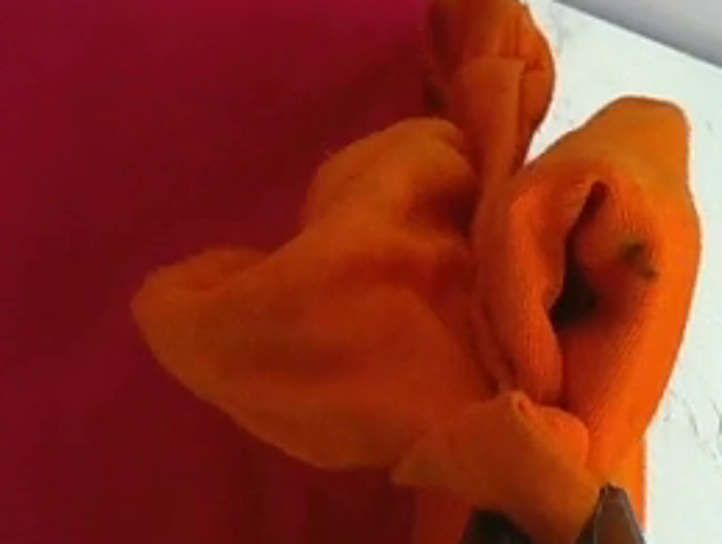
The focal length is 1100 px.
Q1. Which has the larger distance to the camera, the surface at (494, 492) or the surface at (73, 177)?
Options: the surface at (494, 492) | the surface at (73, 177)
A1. the surface at (73, 177)

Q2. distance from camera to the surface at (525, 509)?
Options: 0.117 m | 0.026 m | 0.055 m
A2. 0.117 m

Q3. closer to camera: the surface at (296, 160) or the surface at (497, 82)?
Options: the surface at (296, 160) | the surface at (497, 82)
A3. the surface at (497, 82)

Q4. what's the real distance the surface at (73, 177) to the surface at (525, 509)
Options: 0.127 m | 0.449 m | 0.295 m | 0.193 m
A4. 0.127 m

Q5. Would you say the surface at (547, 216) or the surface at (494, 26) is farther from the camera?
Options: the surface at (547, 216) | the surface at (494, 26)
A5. the surface at (494, 26)

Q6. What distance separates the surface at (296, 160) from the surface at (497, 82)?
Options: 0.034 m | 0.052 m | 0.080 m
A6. 0.080 m

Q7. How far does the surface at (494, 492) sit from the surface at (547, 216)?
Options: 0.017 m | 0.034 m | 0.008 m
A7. 0.034 m

